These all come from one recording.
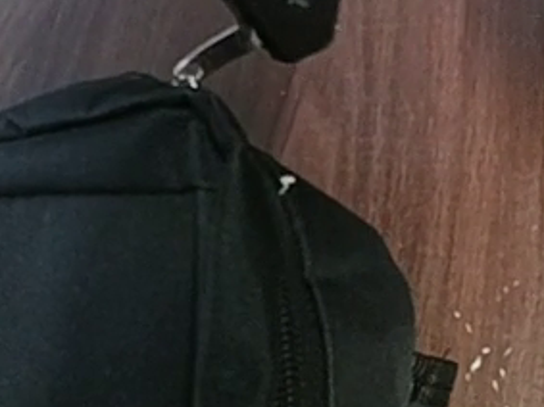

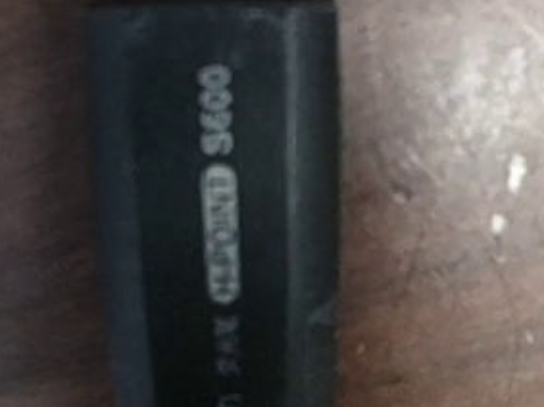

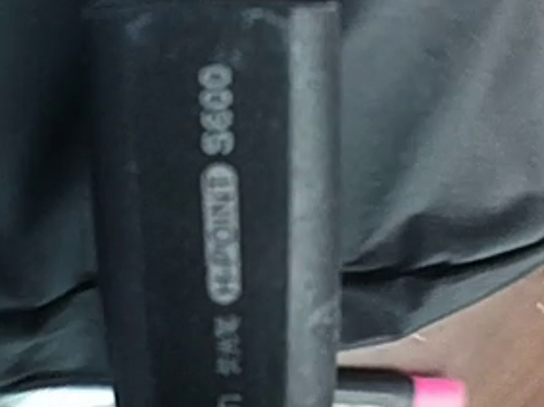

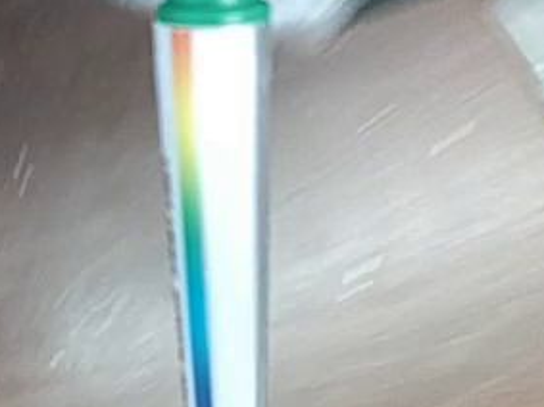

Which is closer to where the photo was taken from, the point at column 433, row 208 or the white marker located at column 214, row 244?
Closer: the white marker located at column 214, row 244
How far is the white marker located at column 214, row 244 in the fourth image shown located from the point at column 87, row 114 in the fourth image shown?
Close to 13.5 cm.
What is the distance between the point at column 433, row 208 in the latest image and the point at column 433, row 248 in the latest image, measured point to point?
The distance is about 1.4 cm.
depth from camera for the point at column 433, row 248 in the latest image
Looks like 21.4 cm.
